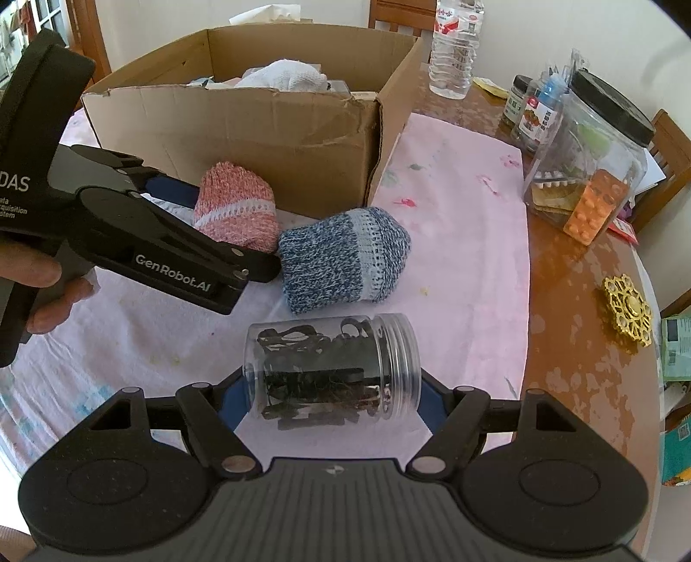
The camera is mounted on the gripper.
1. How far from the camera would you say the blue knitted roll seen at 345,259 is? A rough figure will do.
17 centimeters
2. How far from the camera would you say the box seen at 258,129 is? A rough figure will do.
18 centimeters
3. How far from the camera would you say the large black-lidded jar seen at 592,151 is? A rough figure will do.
18 centimeters
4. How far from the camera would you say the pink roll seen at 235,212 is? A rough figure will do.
19 centimeters
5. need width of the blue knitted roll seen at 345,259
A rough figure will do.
7 centimeters
